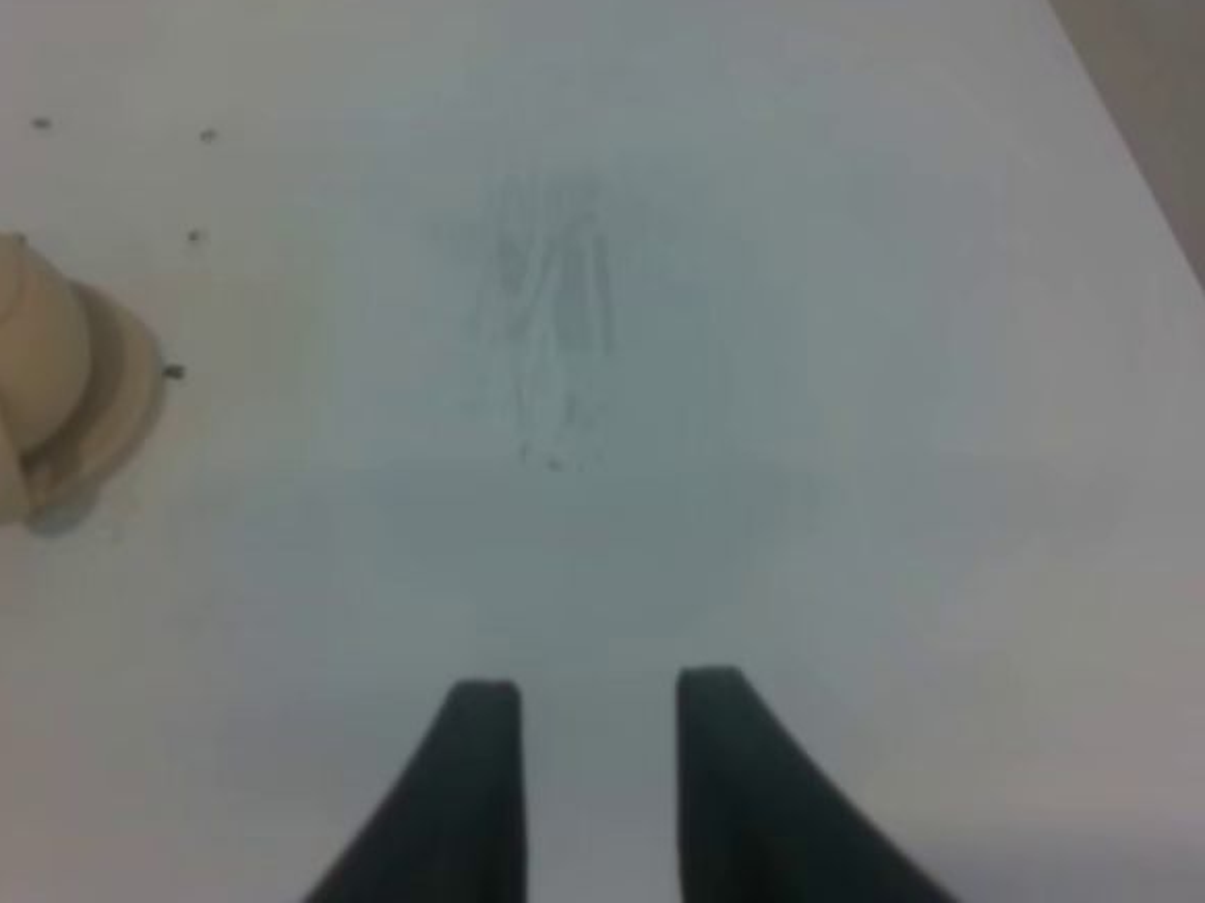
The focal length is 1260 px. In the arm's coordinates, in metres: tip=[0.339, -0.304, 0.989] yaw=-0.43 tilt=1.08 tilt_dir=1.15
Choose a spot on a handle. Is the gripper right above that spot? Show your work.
Handle: pixel (1, 479)
Spot straight below the gripper: below the picture
Offset right in the picture ≈ -0.161 m
Offset up in the picture ≈ 0.175 m
Picture right, in the arm's axes = (cos(yaw), sin(yaw)) = (cos(-0.43), sin(-0.43)) = (0.909, -0.417)
Picture up, in the arm's axes = (-sin(yaw), cos(yaw)) = (0.417, 0.909)
Move = offset right * picture right + offset up * picture up = -0.161 * (0.909, -0.417) + 0.175 * (0.417, 0.909) = (-0.073, 0.226) m
New position = tip + move = (0.339, -0.304) + (-0.073, 0.226) = (0.266, -0.078) m
Distance to move = sqrt((-0.073)^2 + 0.226^2) = 0.237 m
Lined up (within 0.02 m)? 0.237 >= 0.02, so no
